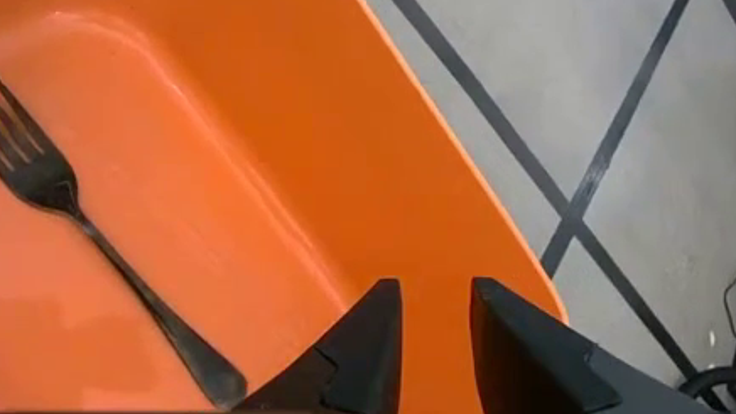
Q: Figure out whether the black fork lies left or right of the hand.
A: left
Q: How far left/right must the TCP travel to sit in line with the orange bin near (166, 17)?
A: 11.2 centimetres to the left
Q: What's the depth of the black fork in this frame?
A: 22.7 centimetres
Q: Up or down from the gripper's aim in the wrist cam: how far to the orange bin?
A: 4.8 centimetres up
